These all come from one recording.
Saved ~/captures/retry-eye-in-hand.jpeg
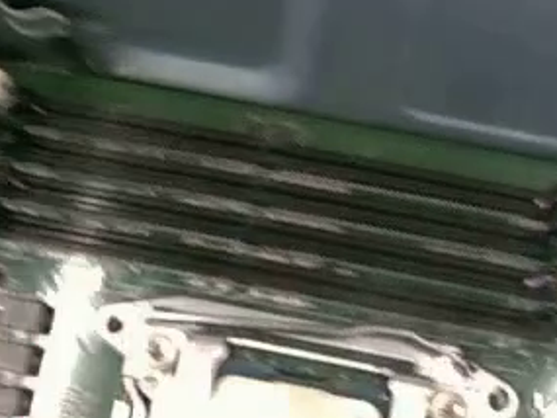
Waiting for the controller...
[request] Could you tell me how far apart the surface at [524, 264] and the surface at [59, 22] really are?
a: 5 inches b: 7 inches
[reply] a
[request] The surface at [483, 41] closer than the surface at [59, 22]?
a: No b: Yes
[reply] b
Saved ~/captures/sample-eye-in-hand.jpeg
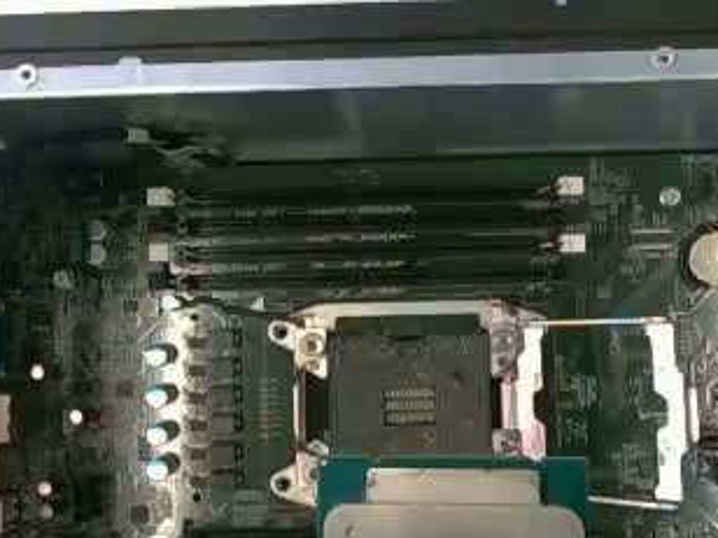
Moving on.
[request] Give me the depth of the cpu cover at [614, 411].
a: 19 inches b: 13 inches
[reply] b
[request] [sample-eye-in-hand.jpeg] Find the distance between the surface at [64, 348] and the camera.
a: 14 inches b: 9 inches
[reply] a
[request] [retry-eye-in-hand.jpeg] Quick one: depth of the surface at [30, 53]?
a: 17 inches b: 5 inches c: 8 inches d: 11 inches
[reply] c
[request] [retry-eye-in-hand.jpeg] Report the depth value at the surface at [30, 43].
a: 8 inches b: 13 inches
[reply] a
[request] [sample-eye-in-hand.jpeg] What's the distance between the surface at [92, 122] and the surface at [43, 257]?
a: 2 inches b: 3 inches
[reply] b
